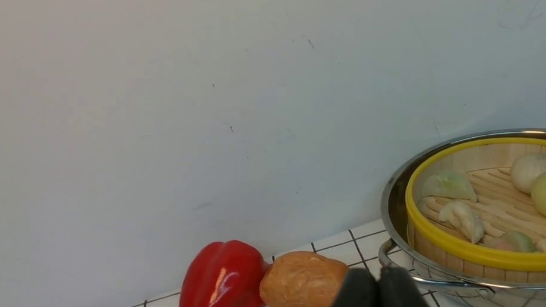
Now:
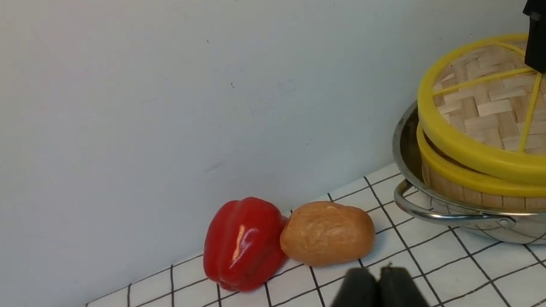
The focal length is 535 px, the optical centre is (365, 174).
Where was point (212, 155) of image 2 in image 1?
[202, 194]
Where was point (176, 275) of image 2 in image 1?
out of view
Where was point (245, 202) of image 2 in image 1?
[229, 245]
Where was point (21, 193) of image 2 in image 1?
[5, 214]
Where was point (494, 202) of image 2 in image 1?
[475, 271]
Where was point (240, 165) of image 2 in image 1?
[228, 207]
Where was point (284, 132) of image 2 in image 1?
[276, 179]
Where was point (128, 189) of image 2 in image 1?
[113, 220]
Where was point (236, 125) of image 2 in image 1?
[230, 168]
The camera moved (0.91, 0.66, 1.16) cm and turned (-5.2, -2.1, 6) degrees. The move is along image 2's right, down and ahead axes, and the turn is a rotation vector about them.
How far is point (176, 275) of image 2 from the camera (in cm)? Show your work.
Same point in image 1: out of view, so can't triangulate
Depth ~ 58.7 cm
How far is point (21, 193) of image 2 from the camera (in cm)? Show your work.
Same point in image 1: (5, 214)
Lens distortion: small
Corrected for the turn = (5, 214) rotated by (5.2, 2.1, -6) degrees = (38, 200)
Disparity in x = 38 - 21 = 17 px
Pixels from centre = 38 - 365 = -327 px
Depth = (focal length * move right - pixels from centre * move ahead) / disparity = (535 * 0.91 - (-327) * 1.16) / 17 = (486.85 - (-379.32)) / 17 = 866.17 / 17 = 51.0 cm
